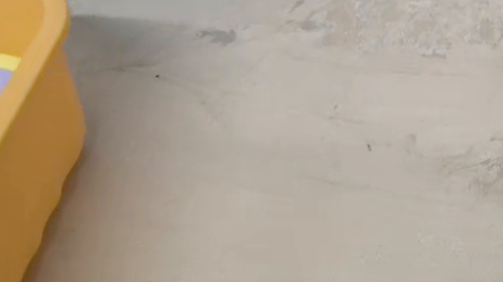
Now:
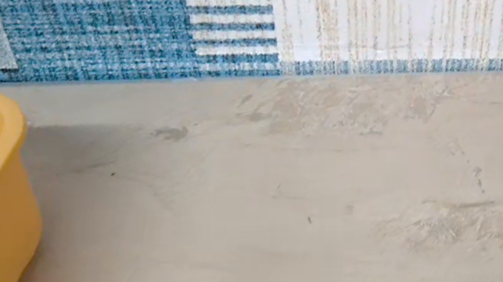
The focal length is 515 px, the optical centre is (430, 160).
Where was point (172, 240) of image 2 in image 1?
[222, 156]
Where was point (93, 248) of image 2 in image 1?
[139, 157]
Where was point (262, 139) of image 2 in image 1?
[316, 51]
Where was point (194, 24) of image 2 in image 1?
out of view
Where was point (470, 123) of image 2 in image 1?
out of view
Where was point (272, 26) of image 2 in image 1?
out of view
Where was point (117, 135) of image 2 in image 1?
[161, 32]
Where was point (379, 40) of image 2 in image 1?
out of view
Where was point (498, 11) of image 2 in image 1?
out of view
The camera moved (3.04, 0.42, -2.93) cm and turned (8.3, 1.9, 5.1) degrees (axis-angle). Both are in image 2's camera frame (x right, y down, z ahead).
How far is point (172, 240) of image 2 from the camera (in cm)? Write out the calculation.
Same point in image 1: (222, 156)
Lens distortion: small, but non-square pixels can throw off triangulation
Estimated depth ≈ 28.7 cm
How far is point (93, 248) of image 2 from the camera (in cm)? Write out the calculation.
Same point in image 1: (139, 157)
Lens distortion: small, but non-square pixels can throw off triangulation
Estimated depth ≈ 27.8 cm
